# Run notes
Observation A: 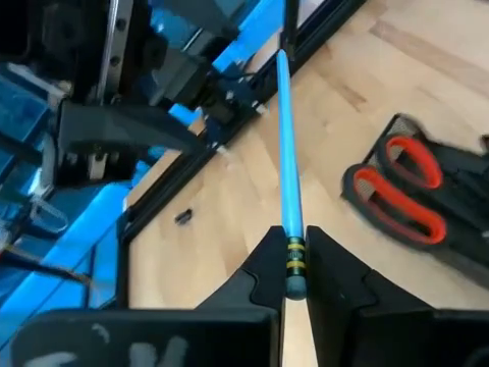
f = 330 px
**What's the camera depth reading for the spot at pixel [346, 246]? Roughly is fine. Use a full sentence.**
Seen from the camera, the spot at pixel [346, 246] lies at a depth of 35 cm.

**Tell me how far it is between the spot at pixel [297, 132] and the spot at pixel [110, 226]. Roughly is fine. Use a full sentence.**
The Euclidean distance from the spot at pixel [297, 132] to the spot at pixel [110, 226] measures 307 cm.

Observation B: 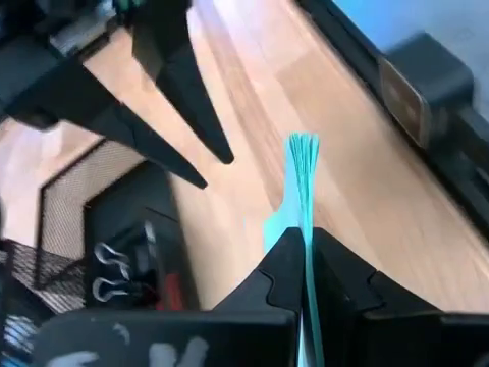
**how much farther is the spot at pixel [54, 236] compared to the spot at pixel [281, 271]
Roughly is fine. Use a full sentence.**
Seen from the camera, the spot at pixel [54, 236] lies further off than the spot at pixel [281, 271] by about 28 cm.

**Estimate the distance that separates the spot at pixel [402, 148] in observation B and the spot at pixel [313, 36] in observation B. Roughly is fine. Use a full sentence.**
In the real scene, the spot at pixel [402, 148] in observation B and the spot at pixel [313, 36] in observation B are separated by 14 cm, point to point.

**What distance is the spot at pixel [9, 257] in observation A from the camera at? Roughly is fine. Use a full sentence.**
The depth of the spot at pixel [9, 257] in observation A is 264 cm.

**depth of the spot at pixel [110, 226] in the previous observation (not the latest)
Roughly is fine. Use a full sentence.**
Measured from the camera, the spot at pixel [110, 226] in the previous observation (not the latest) is 322 cm away.

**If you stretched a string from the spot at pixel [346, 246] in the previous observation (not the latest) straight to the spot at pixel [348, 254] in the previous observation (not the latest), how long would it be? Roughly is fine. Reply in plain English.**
Straight-line distance, the spot at pixel [346, 246] in the previous observation (not the latest) to the spot at pixel [348, 254] in the previous observation (not the latest): 29 cm.

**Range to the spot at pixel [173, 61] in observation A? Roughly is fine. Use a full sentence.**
The camera sees the spot at pixel [173, 61] in observation A at a depth of 53 cm.

